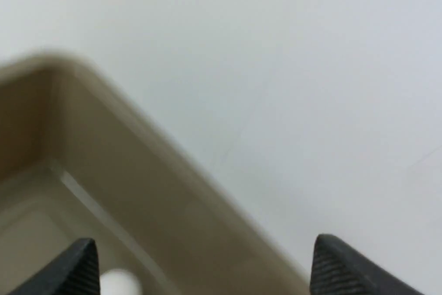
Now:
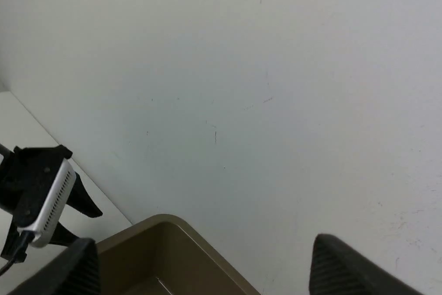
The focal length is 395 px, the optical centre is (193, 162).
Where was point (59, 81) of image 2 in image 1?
out of view
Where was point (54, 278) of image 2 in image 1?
on the gripper
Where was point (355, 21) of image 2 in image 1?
out of view
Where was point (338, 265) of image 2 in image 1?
on the gripper
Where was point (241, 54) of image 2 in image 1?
out of view
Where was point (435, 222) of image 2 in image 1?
out of view
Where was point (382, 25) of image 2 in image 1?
out of view
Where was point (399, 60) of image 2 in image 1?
out of view
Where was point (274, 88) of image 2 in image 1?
out of view
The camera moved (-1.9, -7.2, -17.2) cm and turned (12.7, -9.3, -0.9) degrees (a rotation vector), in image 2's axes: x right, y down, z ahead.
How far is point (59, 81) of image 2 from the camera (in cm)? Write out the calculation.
In image 1: out of view, so can't triangulate
Depth ≈ 65.0 cm
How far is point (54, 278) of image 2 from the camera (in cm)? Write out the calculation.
In image 1: it moves with the camera, so can't triangulate
Depth ≈ 9.0 cm
